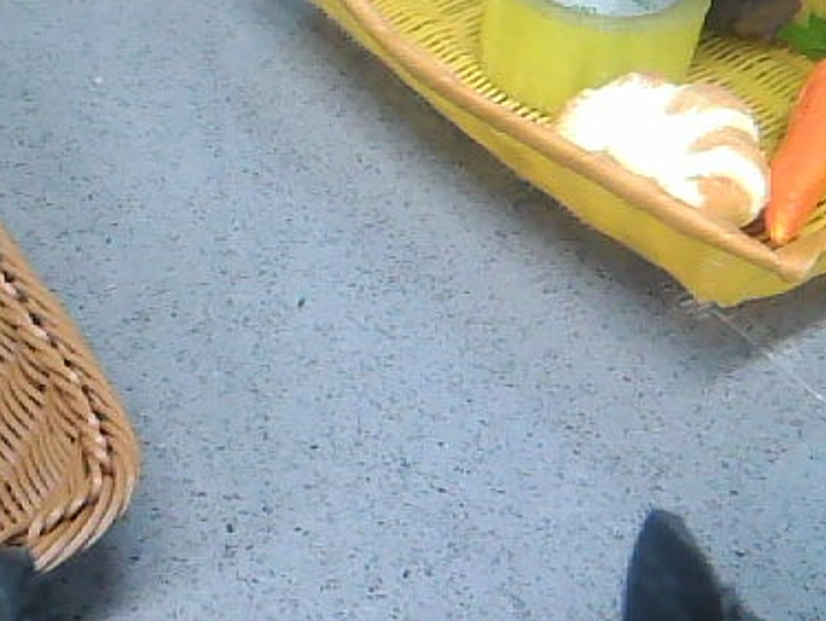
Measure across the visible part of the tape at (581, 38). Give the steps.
Real size ~ 10.4 cm
Edges: (484, 20), (701, 20)
Apparent size = 701 - 484 = 217 px
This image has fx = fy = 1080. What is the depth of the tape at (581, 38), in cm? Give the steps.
Depth = focal length * real size / apparent size = 1080 * 10.4 / 217 = 51.8 cm
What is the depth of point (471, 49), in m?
0.584
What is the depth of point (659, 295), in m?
0.469
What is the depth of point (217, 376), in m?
0.417
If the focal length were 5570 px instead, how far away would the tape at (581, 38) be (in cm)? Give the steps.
Depth = focal length * real size / apparent size = 5570 * 10.4 / 217 = 266.9 cm
